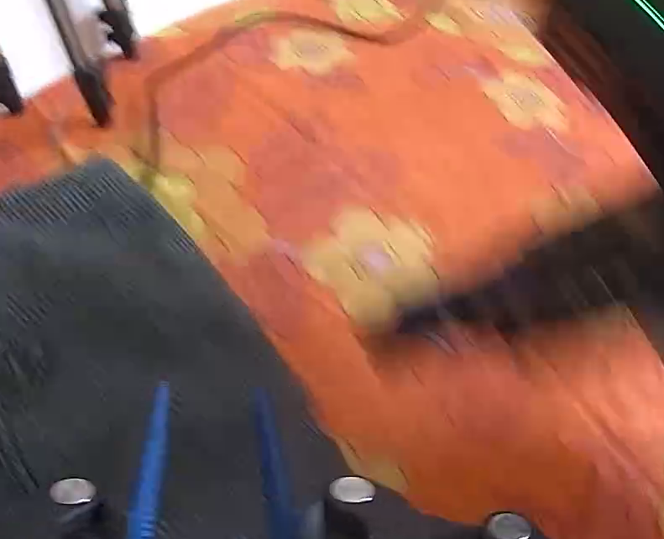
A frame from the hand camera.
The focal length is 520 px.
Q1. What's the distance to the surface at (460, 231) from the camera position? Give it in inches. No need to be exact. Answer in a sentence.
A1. The image puts the surface at (460, 231) at a depth of 11 in.

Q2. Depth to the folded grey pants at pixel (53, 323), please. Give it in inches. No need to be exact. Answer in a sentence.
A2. The distance between the lens and the folded grey pants at pixel (53, 323) is 8 in.

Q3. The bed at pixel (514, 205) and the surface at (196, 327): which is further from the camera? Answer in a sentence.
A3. Of the bed at pixel (514, 205) and the surface at (196, 327), the one sitting further away is the bed at pixel (514, 205).

